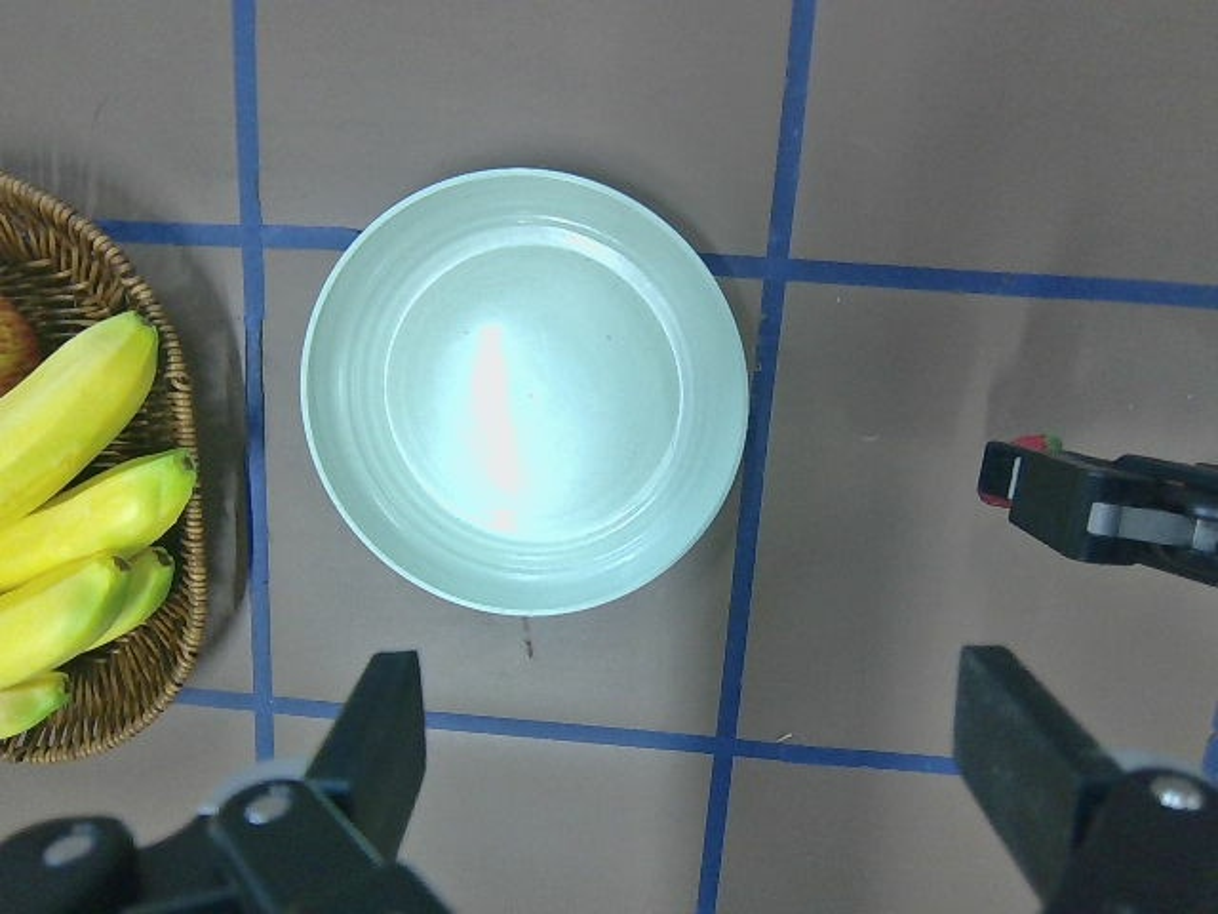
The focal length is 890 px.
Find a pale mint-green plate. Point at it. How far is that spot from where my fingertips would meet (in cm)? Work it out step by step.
Where the fingertips would meet: at (688, 670), depth ~ 15.9 cm
Pale mint-green plate: at (526, 381), depth ~ 40.7 cm
Forward = object depth - fingertip depth = 40.7 - 15.9 = 24.8 cm
Right of the fingertips ~ -5.6 cm
Down from the fingertips ~ -7.2 cm
Straight-line distance = sqrt(forward**2 + right**2 + down**2) = sqrt(24.8**2 + (-5.6)**2 + (-7.2)**2) = 26.4 cm
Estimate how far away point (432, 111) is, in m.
0.389
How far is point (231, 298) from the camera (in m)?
0.413
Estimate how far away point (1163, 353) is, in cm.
39.4
